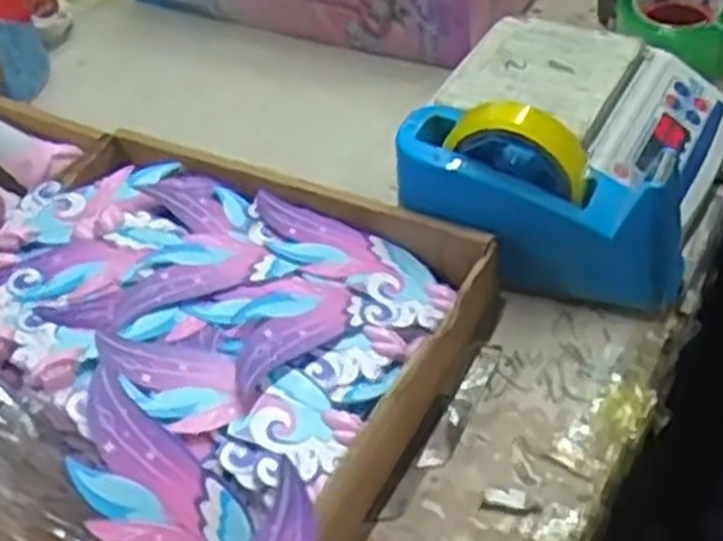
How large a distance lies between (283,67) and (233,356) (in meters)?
0.391

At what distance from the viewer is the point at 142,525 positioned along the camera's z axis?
49.1 cm

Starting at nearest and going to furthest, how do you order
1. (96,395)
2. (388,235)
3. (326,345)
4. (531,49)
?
1. (96,395)
2. (326,345)
3. (388,235)
4. (531,49)

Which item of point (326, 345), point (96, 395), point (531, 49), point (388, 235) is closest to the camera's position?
point (96, 395)

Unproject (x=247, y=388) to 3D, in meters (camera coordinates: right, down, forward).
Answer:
(-0.064, 0.066, 0.540)

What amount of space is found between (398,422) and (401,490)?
4.6 cm

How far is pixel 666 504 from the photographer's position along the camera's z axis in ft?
3.249

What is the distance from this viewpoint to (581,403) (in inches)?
22.52

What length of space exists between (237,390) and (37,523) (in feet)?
0.398

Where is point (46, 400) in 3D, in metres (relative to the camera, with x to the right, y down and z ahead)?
(-0.175, 0.072, 0.537)

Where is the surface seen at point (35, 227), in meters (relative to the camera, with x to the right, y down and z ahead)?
(-0.232, -0.033, 0.676)

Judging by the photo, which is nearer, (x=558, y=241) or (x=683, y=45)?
(x=558, y=241)

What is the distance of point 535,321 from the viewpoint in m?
0.626

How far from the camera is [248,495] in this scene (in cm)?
50.9

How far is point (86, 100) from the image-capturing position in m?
0.900

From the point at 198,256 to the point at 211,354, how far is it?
82mm

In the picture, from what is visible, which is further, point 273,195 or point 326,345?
point 273,195

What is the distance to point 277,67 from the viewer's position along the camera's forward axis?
87.0cm

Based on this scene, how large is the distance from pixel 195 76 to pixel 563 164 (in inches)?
16.46

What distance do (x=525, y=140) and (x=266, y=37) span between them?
0.415 meters

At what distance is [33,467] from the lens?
54.3 centimetres

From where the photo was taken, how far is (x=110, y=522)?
489mm
